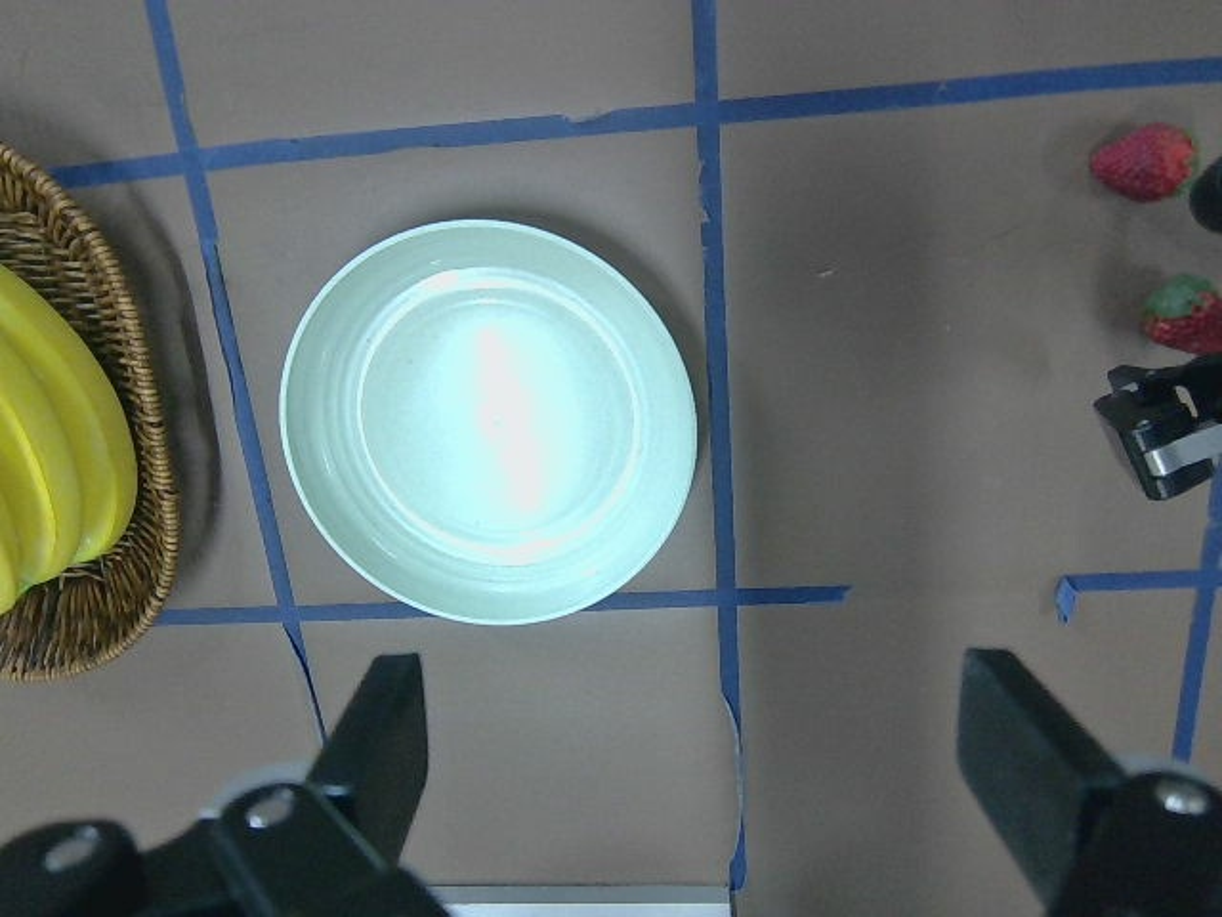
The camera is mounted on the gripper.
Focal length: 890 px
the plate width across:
20 centimeters
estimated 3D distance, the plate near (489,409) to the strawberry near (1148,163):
30 centimeters
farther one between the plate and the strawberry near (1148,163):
The plate
